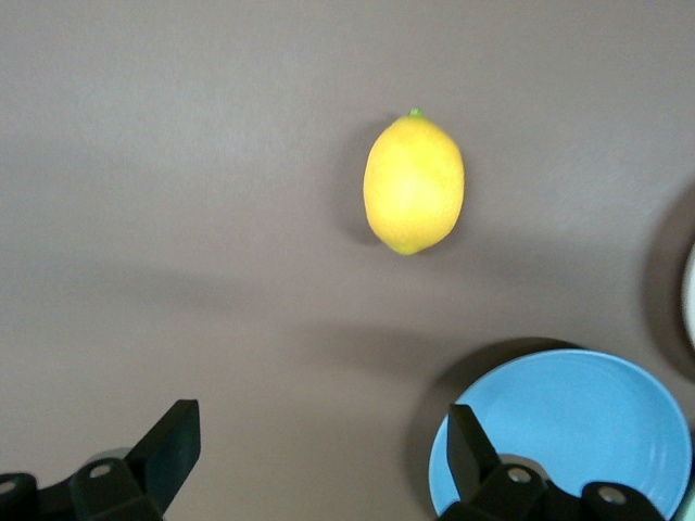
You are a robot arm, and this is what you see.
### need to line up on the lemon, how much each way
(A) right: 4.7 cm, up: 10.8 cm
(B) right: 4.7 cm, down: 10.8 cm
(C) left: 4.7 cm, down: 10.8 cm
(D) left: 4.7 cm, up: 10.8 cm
(A) right: 4.7 cm, up: 10.8 cm

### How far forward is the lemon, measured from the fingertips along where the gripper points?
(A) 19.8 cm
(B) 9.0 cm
(B) 9.0 cm

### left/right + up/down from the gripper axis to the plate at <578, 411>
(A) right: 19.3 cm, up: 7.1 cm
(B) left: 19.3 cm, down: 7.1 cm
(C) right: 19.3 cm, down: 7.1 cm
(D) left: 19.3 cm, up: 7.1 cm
(C) right: 19.3 cm, down: 7.1 cm

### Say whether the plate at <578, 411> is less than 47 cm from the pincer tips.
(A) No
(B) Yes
(B) Yes

